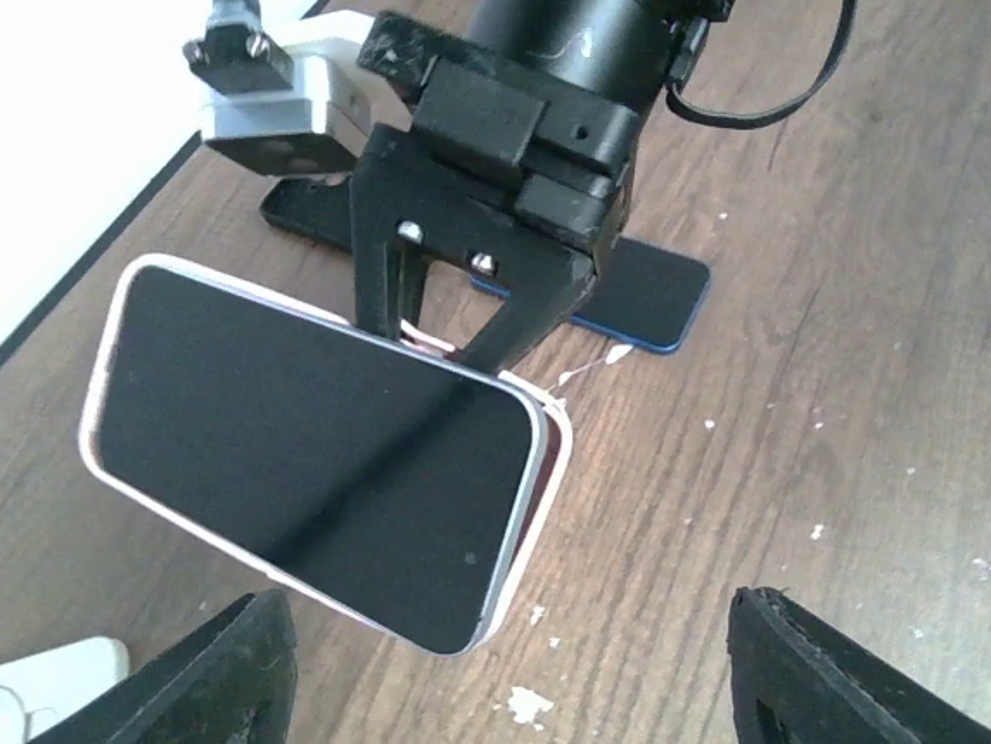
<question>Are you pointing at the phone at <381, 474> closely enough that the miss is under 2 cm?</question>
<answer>nope</answer>
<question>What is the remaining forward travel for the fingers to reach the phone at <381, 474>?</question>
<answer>8.0 cm</answer>
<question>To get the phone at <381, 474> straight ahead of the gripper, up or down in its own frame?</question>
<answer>down</answer>
